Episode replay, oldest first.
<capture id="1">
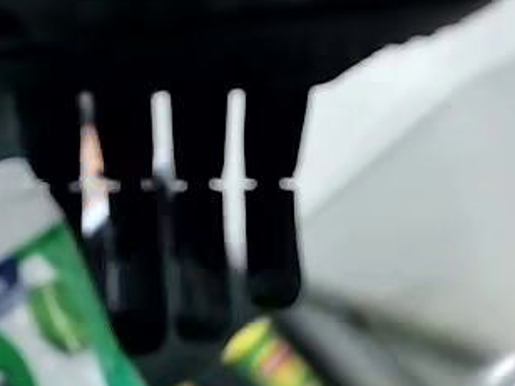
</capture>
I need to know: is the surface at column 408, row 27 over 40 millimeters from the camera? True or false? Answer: true
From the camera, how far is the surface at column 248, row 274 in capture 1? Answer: 118 millimeters
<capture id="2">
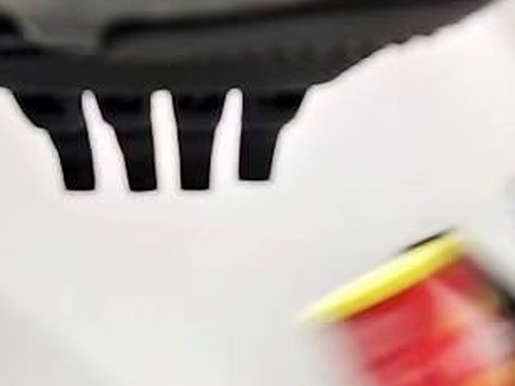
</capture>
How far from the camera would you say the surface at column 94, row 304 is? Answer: 746 millimeters
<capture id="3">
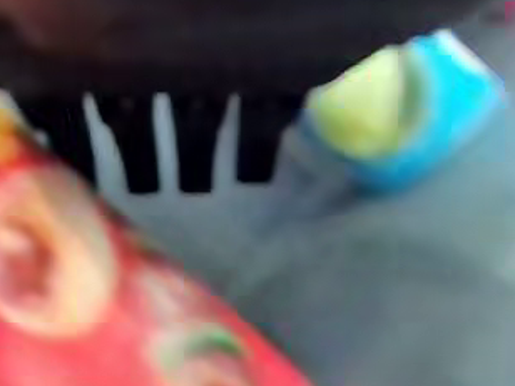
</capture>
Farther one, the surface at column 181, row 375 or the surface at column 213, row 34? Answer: the surface at column 181, row 375
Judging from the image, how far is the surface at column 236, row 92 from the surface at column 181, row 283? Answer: 34 millimeters
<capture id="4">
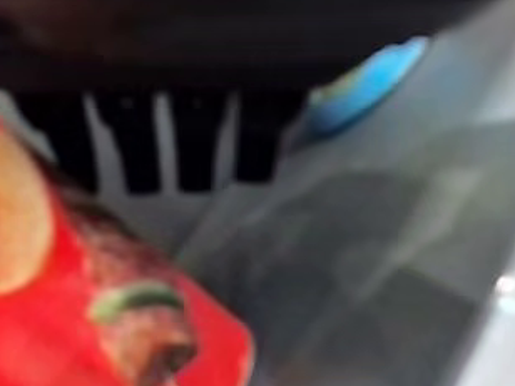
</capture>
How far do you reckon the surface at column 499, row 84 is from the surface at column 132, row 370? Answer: 114 millimeters
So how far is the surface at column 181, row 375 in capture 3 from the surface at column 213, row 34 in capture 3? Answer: 55 millimeters
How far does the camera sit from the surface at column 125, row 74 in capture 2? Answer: 70 millimeters
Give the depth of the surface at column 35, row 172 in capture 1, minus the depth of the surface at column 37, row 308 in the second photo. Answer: -600 millimeters
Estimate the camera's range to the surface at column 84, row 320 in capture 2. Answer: 734 millimeters
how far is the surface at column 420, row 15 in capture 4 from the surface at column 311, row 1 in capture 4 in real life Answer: 13 millimeters
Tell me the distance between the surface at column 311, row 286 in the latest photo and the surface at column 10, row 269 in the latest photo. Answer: 76 millimeters
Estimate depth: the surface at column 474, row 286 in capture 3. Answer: 122 millimeters
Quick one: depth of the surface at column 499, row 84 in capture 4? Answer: 140 millimeters
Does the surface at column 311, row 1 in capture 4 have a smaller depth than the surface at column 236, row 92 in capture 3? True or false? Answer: true
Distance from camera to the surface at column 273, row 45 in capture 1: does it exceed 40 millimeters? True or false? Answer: true
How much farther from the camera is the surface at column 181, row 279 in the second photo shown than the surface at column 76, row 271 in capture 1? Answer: 762 millimeters
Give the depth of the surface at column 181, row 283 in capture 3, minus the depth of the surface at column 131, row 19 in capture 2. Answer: 31 millimeters
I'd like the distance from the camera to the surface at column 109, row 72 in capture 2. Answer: 69 millimeters
